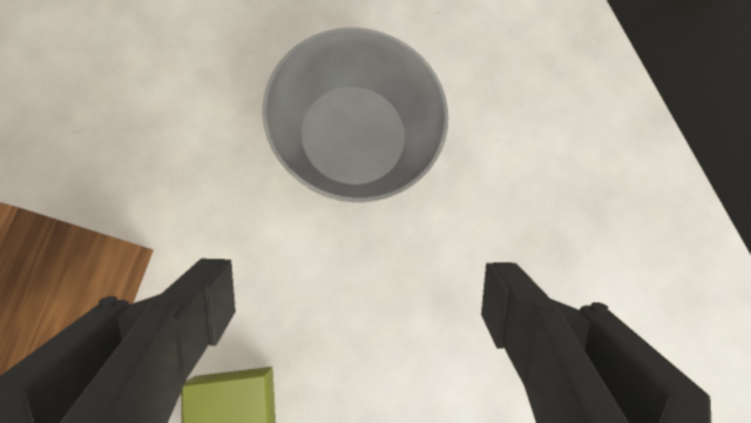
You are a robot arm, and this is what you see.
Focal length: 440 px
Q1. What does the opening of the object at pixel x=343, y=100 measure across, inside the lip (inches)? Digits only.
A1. 3.4

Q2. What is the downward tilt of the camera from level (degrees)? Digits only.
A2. 77

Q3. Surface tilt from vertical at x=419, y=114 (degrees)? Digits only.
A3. 31

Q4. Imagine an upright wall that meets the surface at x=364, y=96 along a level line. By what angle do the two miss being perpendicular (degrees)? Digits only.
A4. 0

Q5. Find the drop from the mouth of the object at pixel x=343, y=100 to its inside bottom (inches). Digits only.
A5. 1.2

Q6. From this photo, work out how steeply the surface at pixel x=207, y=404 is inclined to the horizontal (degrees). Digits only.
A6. 0

